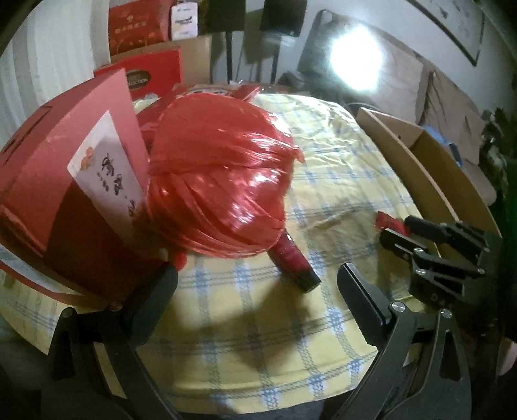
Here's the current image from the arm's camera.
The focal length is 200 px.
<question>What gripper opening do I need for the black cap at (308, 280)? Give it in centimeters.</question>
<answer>1.5 centimeters</answer>
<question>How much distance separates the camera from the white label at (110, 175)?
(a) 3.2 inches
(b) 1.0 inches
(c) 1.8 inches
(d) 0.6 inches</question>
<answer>a</answer>
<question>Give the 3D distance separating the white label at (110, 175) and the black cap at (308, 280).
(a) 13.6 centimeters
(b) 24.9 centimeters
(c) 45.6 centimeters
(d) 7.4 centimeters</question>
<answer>a</answer>
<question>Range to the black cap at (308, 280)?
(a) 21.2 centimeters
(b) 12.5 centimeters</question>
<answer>b</answer>
